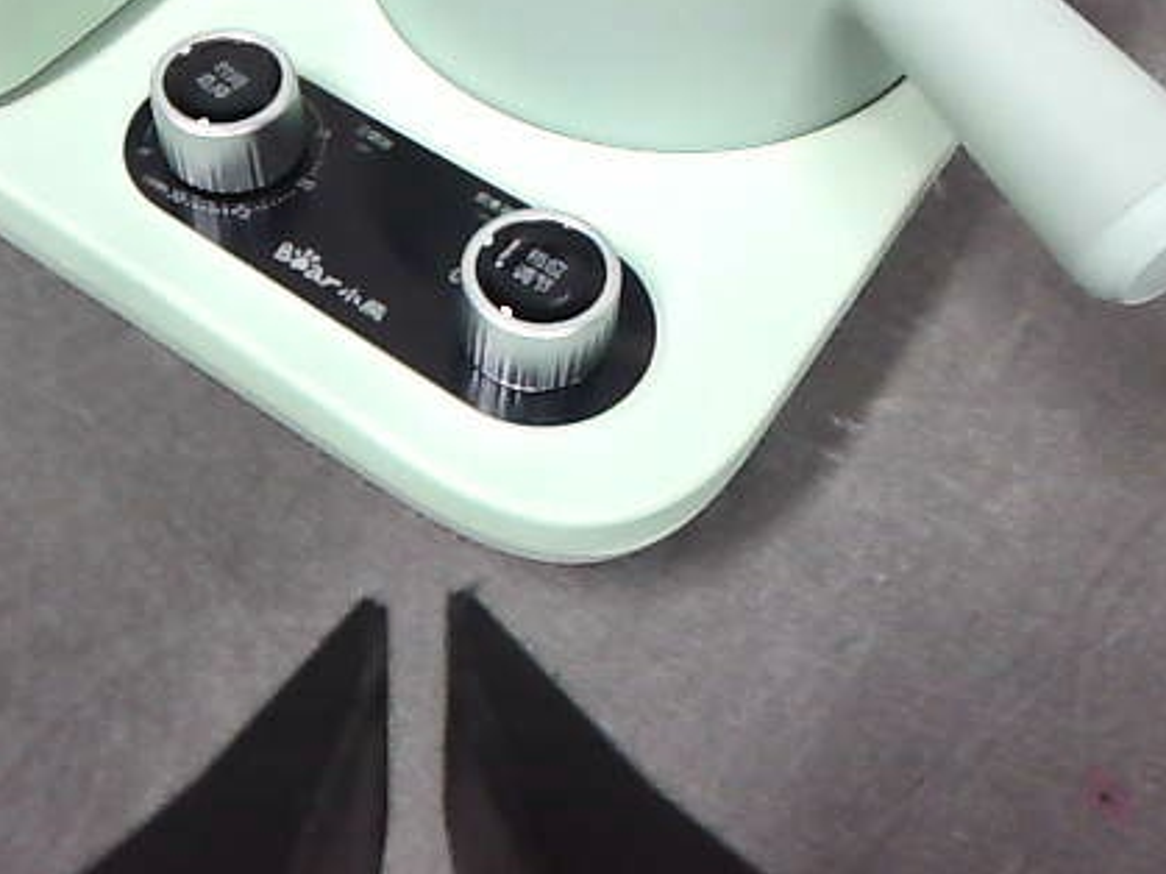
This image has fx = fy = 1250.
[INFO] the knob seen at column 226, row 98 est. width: 33 mm
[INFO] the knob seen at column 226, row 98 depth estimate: 277 mm
